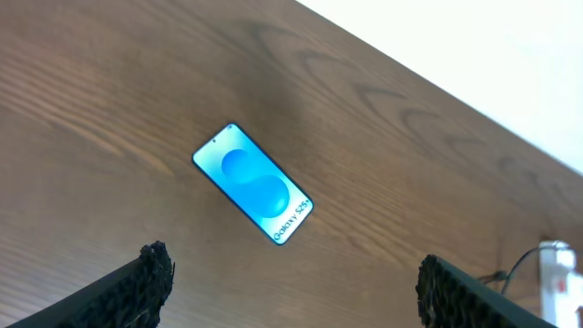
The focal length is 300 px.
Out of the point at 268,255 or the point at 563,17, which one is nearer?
the point at 268,255

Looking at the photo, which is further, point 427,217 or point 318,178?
point 427,217

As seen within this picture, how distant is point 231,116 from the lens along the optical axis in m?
0.406

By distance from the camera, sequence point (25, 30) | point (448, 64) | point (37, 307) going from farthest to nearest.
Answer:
1. point (448, 64)
2. point (25, 30)
3. point (37, 307)

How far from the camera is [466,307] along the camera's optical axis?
0.241 ft

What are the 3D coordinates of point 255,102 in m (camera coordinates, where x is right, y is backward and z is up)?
(-0.050, -0.425, 0.087)

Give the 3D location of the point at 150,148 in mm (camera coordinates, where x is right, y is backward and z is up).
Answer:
(-166, -357, 18)

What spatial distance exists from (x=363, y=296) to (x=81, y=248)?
34.1cm

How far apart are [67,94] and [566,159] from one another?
3.015ft

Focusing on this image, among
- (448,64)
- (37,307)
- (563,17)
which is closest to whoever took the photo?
(37,307)

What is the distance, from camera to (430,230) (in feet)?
1.573

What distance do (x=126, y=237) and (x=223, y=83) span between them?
0.738 feet

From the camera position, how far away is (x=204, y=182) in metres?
0.370

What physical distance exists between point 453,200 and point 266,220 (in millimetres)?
337

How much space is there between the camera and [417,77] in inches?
22.12

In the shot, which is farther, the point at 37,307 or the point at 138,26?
the point at 138,26

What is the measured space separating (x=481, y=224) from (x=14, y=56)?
0.703 meters

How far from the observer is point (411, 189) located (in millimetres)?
487

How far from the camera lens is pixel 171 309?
322 mm

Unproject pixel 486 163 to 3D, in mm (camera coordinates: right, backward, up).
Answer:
(375, -573, 1)

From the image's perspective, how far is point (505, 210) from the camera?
55.8 cm

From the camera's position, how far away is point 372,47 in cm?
53.8

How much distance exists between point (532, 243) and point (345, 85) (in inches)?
18.37
